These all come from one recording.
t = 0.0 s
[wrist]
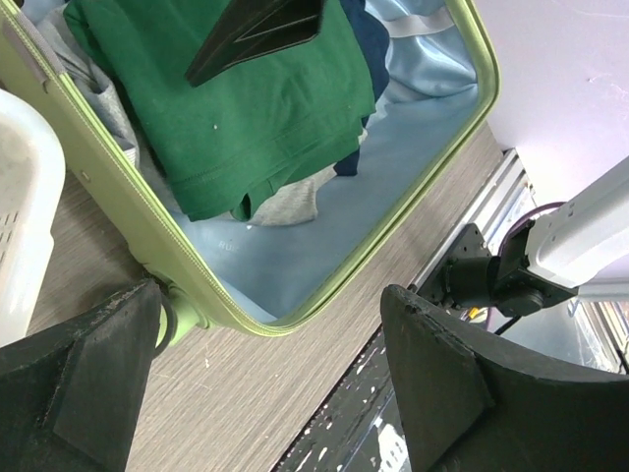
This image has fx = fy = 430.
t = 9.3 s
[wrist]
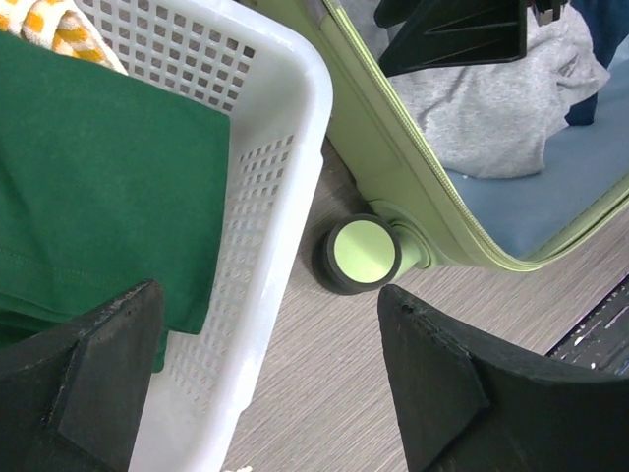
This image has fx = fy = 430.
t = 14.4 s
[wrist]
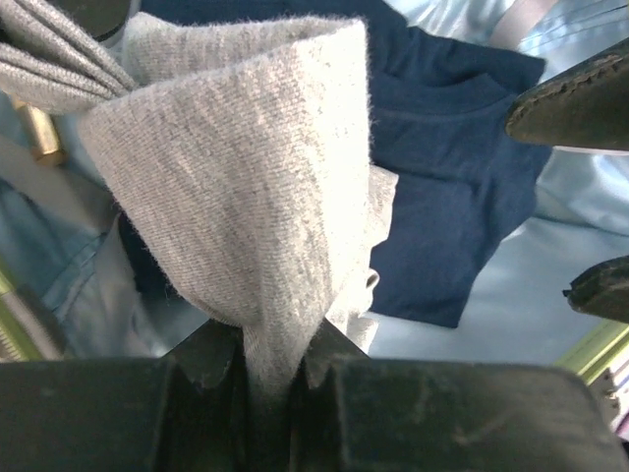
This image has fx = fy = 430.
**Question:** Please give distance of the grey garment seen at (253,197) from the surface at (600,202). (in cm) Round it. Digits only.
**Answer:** 39

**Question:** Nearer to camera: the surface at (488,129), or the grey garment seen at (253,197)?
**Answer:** grey garment seen at (253,197)

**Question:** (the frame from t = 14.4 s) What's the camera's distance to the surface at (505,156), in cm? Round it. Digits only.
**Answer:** 33

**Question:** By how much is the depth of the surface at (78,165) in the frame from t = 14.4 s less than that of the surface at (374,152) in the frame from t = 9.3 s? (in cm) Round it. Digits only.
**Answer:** 6

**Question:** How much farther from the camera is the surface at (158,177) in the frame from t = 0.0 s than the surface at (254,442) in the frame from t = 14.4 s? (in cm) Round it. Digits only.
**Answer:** 20

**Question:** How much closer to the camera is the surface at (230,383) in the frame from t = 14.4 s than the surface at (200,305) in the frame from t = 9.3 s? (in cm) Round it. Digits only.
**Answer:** 19

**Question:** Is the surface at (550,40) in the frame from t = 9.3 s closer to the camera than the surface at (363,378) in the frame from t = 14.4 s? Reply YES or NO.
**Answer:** NO

